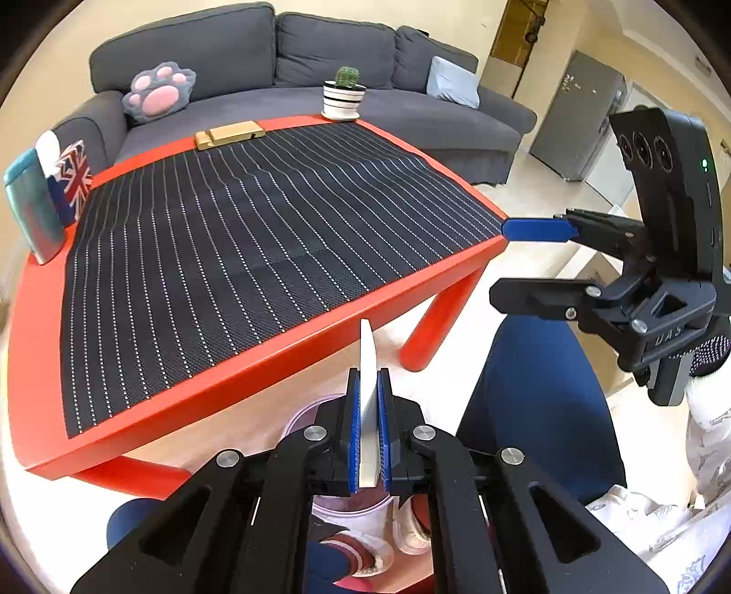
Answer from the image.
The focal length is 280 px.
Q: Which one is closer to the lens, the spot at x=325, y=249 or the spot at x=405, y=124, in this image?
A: The spot at x=325, y=249.
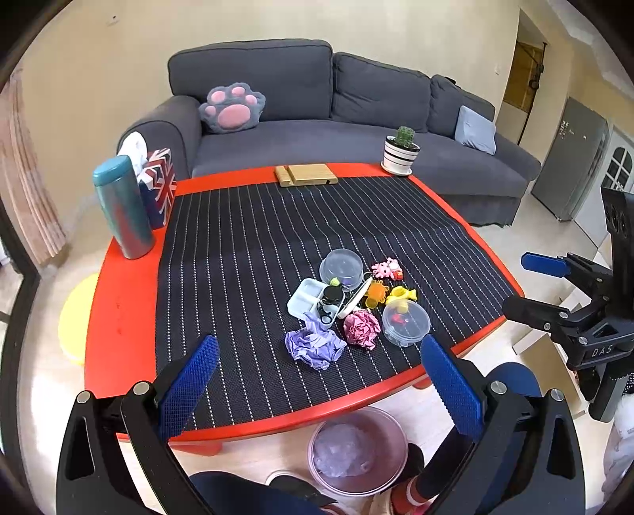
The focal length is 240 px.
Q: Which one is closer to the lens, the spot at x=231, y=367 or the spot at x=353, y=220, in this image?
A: The spot at x=231, y=367.
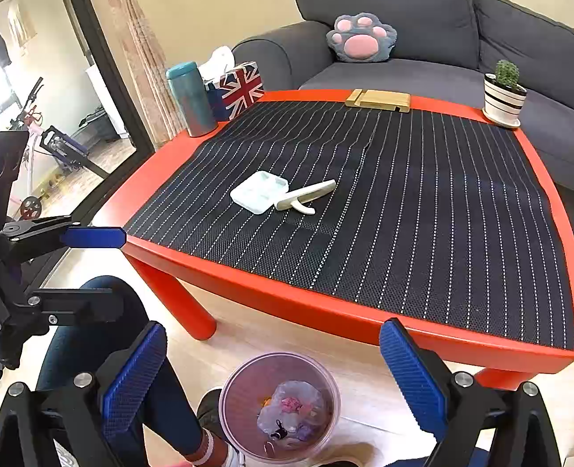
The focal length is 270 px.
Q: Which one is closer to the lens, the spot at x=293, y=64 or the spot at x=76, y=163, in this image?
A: The spot at x=293, y=64.
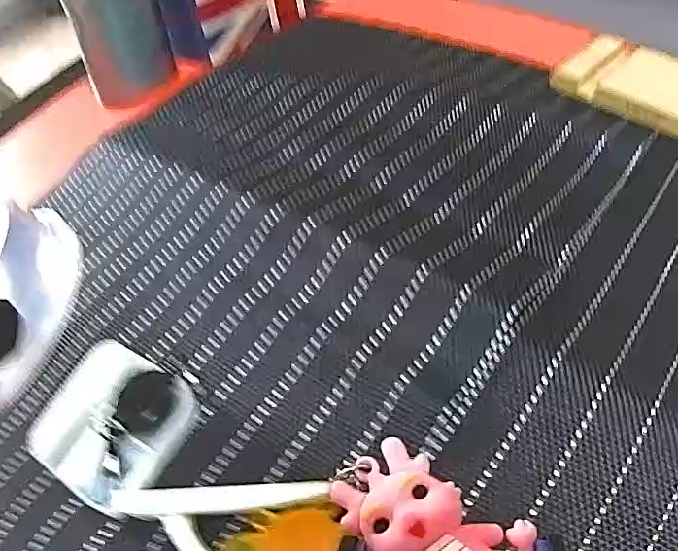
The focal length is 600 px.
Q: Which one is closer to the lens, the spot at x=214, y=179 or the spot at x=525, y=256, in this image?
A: The spot at x=525, y=256.
